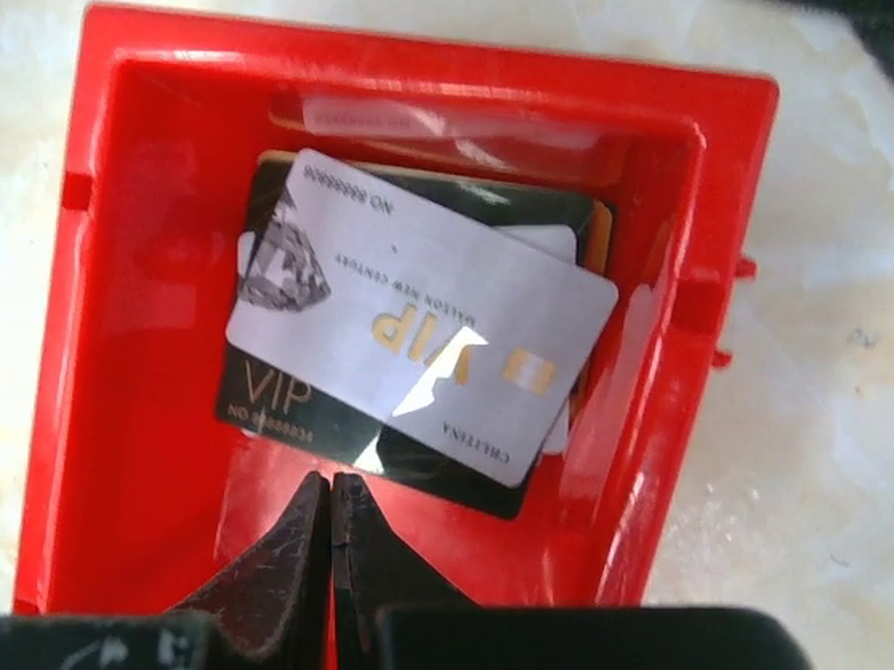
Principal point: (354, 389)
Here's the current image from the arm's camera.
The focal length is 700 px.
1. camera frame is x right, y up, z backward. where is the card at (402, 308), in inches?
(0.5, 0.8, -6.7)
